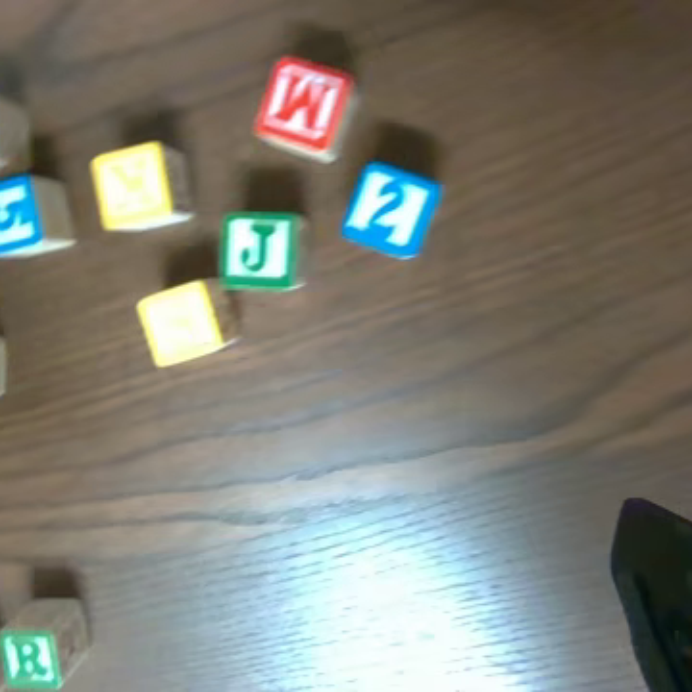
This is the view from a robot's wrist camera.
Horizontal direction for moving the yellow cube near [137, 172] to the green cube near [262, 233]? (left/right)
right
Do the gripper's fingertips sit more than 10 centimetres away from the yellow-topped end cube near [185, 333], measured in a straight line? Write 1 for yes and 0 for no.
1
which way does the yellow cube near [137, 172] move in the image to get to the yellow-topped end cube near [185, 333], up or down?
down
